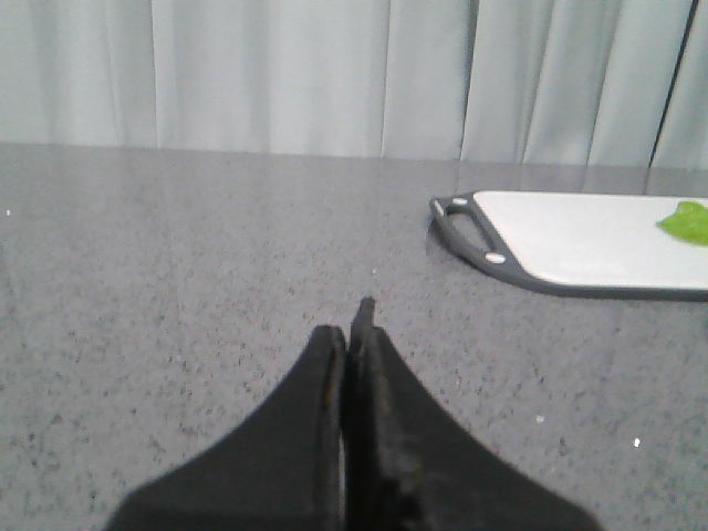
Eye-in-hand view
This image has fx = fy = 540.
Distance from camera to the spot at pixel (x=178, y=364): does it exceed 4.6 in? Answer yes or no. Yes
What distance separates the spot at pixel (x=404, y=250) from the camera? 18.0 in
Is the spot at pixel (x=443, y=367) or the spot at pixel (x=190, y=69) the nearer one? The spot at pixel (x=443, y=367)
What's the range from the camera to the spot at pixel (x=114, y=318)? 13.2 in
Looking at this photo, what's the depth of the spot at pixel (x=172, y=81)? 28.8 in
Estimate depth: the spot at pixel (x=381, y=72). 28.8 in
